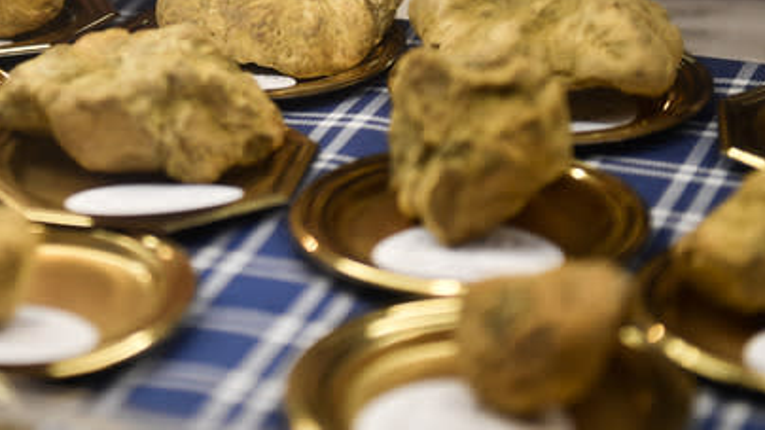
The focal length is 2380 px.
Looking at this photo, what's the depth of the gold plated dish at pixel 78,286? 66.4 cm.
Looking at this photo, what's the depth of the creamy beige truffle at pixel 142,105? 72.0 cm.
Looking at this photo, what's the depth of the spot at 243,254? 68.7 cm.
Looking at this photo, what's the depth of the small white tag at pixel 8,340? 63.4 cm.
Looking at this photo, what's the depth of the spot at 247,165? 73.5 cm.
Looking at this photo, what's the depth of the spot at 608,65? 75.3 cm.
